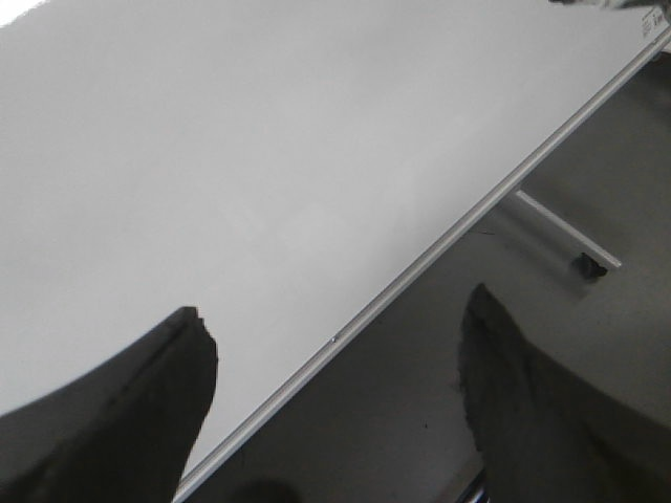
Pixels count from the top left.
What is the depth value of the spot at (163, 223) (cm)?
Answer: 36.3 cm.
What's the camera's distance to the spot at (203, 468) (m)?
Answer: 0.437 m.
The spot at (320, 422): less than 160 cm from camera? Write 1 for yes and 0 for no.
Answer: 1
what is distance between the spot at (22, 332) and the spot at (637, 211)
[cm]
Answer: 137.9 cm.
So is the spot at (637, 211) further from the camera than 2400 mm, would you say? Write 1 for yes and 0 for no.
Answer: 0
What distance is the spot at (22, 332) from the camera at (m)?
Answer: 0.333 m.
